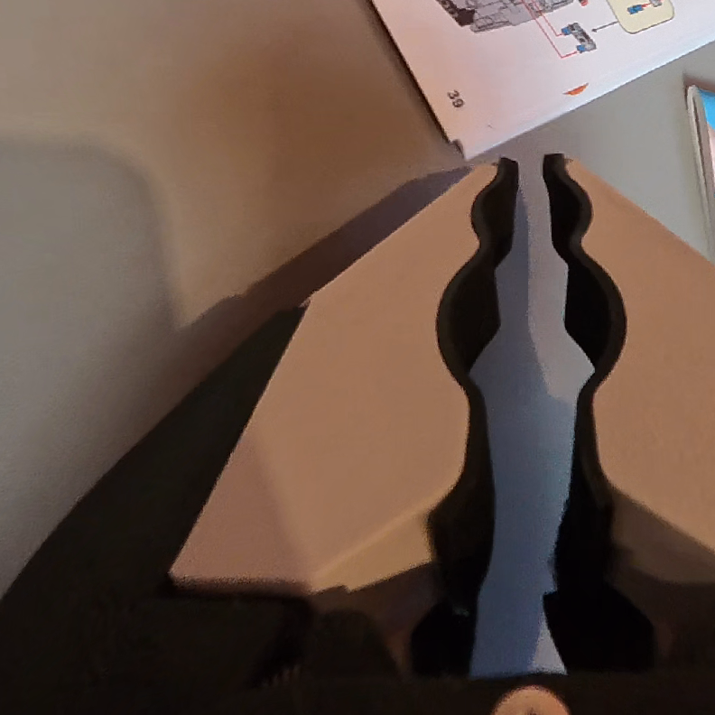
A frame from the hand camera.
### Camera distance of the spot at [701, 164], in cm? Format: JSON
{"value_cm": 18.5}

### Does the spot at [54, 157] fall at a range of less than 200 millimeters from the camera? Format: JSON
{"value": true}

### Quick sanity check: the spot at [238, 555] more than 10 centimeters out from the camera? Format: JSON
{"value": false}

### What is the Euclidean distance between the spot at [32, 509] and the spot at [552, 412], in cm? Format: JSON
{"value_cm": 9.4}

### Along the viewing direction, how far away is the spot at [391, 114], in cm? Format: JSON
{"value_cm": 15.5}

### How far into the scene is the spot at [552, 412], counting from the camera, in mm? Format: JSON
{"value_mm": 158}

